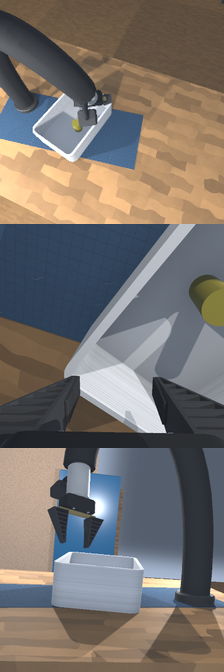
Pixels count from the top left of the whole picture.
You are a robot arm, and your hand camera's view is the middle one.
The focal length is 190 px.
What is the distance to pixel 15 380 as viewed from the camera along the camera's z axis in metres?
0.310

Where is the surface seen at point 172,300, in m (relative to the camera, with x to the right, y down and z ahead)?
(0.065, -0.038, 0.204)

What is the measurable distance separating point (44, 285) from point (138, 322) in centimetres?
11.8

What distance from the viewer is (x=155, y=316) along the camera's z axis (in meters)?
0.215

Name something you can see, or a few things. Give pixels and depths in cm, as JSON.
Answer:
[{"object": "bin", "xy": [178, 328], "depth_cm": 21.7}, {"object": "cylinder", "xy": [216, 300], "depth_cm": 14.5}]

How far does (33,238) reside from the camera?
20.1 centimetres

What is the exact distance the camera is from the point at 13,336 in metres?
0.268

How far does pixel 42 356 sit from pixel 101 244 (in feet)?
0.566

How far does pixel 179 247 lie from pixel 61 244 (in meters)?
0.119

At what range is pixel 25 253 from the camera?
0.687 feet

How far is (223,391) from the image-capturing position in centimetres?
21.6

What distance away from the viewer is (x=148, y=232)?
0.181 m

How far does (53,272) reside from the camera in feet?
0.704

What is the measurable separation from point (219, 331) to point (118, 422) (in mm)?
212

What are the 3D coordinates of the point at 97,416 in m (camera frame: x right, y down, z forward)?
(-0.024, 0.135, 0.318)
